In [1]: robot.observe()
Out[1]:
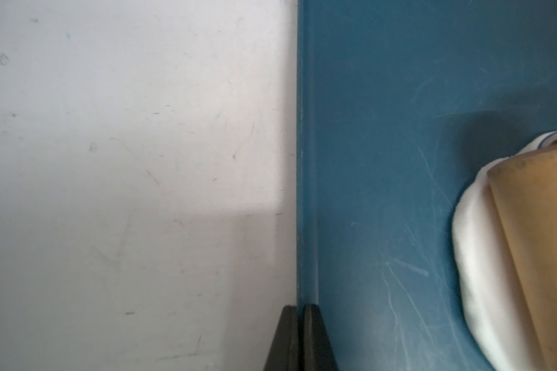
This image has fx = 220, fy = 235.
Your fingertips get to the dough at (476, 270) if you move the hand 7.3 cm right, 1.8 cm up and 0.7 cm forward.
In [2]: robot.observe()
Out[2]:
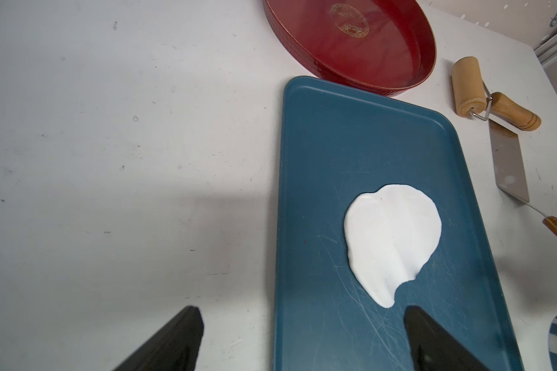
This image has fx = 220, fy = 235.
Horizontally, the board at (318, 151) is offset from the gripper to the right.
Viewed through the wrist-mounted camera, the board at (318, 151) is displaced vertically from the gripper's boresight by 1.2 cm up.
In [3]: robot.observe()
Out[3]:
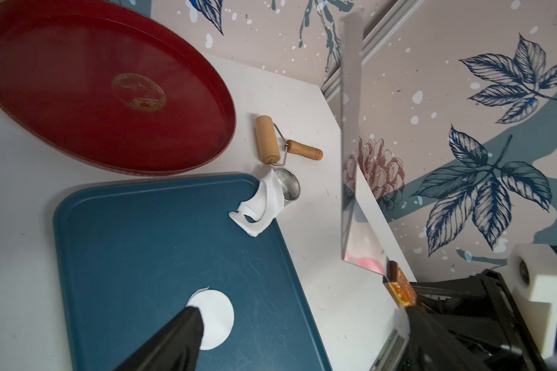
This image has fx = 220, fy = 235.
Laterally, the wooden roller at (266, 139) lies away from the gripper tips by 7.7 cm left.
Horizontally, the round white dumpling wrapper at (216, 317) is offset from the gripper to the left.
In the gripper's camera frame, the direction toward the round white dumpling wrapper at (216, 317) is down.
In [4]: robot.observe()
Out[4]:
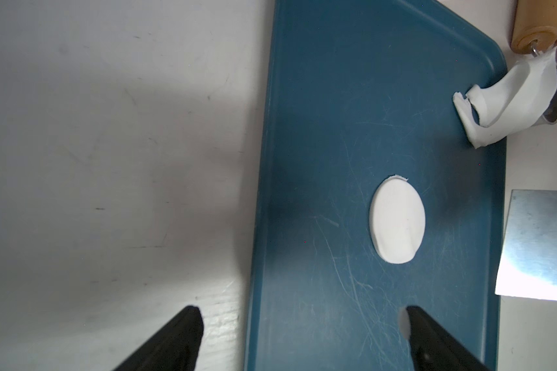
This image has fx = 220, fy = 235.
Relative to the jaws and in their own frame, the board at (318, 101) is 0.9 cm right, 7.1 cm up and 10.1 cm forward.
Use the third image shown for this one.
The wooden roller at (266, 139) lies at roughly 44.9 cm from the camera.
